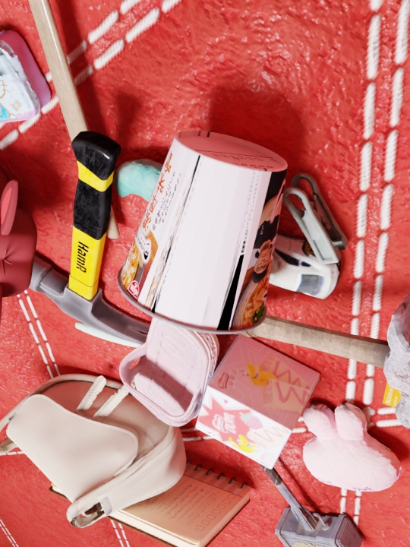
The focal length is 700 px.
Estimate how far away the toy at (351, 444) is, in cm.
73.3
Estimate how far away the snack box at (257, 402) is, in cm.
72.5
